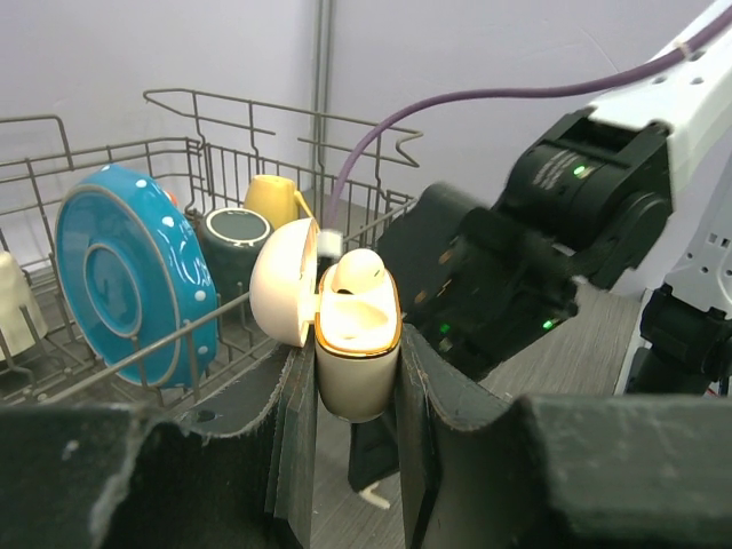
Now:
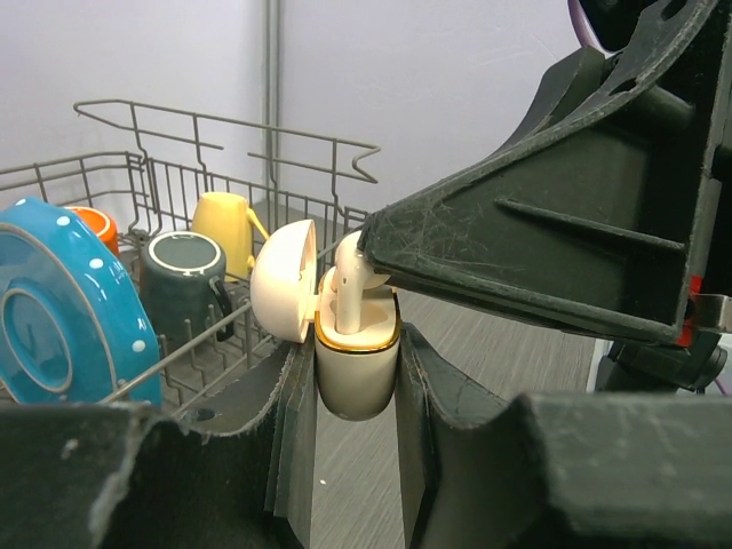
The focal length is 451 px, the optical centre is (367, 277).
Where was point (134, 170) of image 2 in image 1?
[192, 155]
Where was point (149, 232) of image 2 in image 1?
[203, 213]
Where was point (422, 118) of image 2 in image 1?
[466, 109]
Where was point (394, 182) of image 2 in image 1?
[435, 167]
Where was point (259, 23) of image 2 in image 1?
[311, 17]
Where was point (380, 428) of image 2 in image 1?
hidden
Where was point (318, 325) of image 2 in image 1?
moved
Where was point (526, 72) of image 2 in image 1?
[572, 63]
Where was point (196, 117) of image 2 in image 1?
[251, 104]
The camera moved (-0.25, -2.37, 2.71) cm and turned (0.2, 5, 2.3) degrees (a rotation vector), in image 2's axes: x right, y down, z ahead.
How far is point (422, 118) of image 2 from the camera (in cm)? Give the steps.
In image 1: (466, 109)
Lens distortion: small
Corrected for the turn = (466, 109) rotated by (-0.2, -5, -2.3) degrees = (419, 110)
Shift in y = 110 - 118 = -8 px, too small to triangulate
Estimated depth ≈ 79.2 cm
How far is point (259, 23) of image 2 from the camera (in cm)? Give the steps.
In image 1: (311, 17)
Lens distortion: small
Corrected for the turn = (311, 17) rotated by (-0.2, -5, -2.3) degrees = (260, 18)
Shift in y = 18 - 23 = -5 px, too small to triangulate
Estimated depth ≈ 84.7 cm
